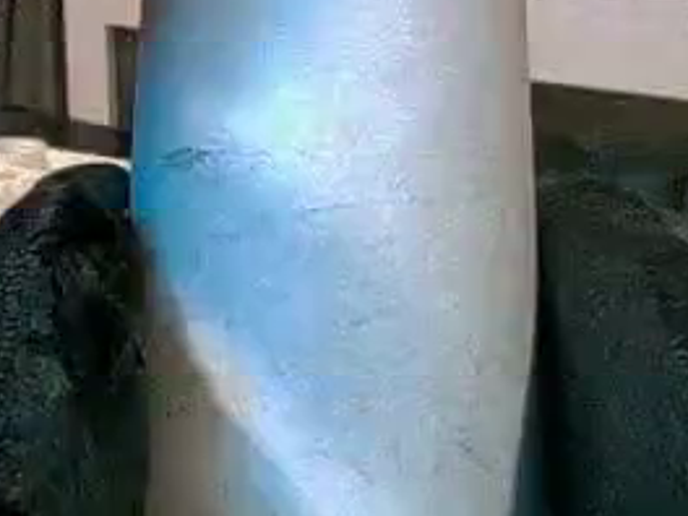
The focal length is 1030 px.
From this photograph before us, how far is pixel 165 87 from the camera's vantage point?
9.7 cm

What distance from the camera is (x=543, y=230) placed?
0.323 feet

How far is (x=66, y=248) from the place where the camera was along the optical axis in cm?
8.5

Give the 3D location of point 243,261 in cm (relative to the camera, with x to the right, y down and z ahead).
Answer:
(-0.9, 0.0, 8.8)

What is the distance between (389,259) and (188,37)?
1.15 inches

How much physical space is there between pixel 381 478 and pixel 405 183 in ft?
0.08

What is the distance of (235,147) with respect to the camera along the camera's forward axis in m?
0.09

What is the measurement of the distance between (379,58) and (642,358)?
0.03 metres

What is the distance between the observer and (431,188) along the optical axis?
3.53 inches

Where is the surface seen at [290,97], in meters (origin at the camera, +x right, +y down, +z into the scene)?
(-0.005, -0.014, 0.089)

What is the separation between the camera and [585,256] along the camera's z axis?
3.60 inches

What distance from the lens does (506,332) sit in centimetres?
9.2

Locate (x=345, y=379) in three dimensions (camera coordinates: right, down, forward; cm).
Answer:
(0.0, 1.0, 8.6)

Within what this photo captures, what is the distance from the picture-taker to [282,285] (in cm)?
8.7

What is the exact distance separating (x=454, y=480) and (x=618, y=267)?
2.2cm

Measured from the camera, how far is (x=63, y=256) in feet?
0.27
